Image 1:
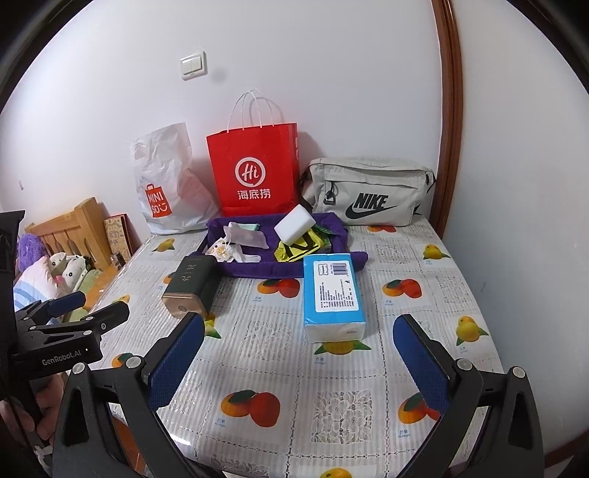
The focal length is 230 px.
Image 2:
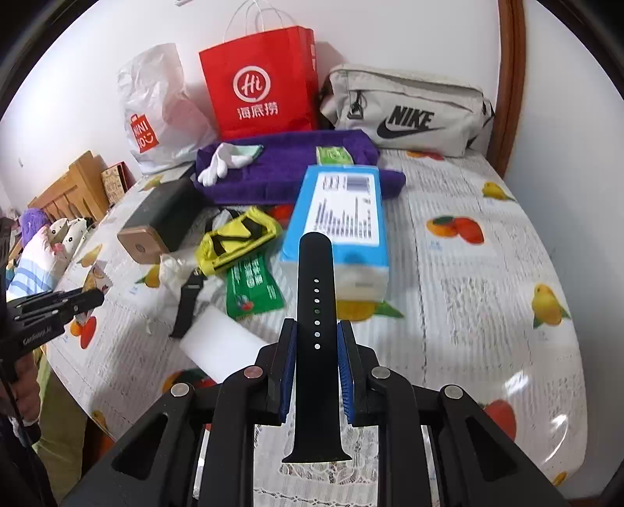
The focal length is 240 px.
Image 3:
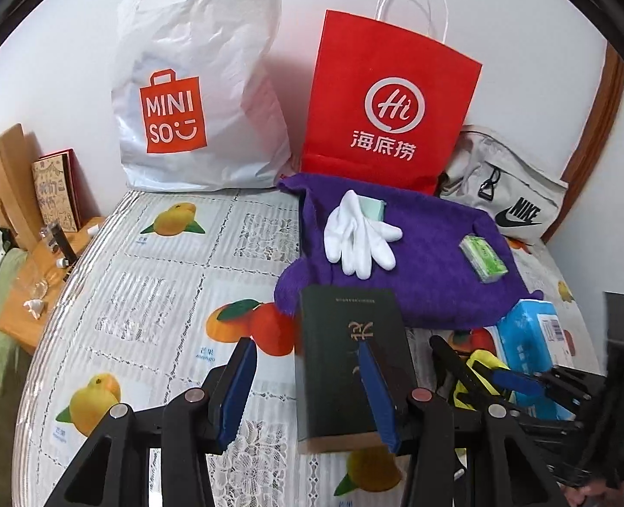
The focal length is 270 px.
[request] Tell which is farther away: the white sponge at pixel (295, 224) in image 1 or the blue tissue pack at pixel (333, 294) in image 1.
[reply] the white sponge
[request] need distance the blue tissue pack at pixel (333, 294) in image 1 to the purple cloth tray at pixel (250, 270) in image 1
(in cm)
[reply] approx. 18.9cm
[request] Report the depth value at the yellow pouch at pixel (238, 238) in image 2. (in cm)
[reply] approx. 27.1cm
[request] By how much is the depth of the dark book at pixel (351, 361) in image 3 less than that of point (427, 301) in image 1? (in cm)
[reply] 22.1cm
